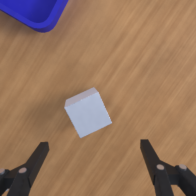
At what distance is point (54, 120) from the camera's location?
0.628ft

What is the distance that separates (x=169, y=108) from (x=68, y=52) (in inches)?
5.69

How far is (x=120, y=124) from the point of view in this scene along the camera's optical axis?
0.204 m

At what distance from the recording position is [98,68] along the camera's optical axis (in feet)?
0.611

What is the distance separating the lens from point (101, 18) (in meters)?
0.176

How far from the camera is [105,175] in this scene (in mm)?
216

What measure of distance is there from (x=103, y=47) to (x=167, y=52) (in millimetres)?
79

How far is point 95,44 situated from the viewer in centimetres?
18.0

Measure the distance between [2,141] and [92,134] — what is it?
4.04 inches

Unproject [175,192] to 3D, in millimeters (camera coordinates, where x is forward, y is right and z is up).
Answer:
(240, 116, -142)

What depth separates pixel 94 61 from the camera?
18.4cm

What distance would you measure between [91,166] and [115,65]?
132 millimetres

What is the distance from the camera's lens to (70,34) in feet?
0.573

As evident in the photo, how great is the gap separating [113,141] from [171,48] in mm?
136

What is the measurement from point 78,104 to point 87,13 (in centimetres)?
9.8

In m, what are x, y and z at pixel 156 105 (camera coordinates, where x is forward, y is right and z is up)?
(0.206, 0.075, -0.010)

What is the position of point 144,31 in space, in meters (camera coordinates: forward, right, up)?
(0.185, 0.053, 0.077)

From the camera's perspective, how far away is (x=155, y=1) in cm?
18.0
